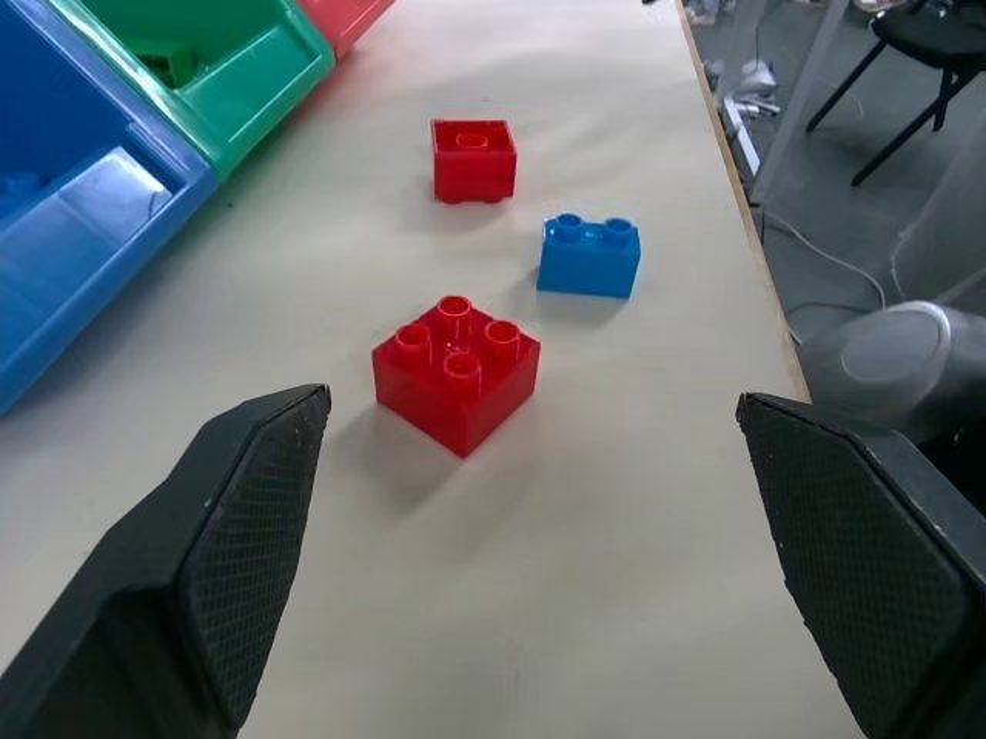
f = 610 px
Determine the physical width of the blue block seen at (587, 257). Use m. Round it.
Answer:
0.03
